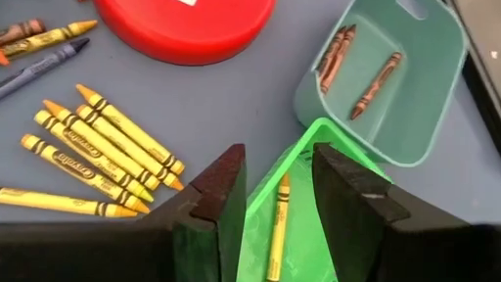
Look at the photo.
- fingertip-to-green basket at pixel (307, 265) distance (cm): 17
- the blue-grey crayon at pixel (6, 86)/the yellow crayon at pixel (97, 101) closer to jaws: yellow crayon
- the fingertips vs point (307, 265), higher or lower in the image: higher
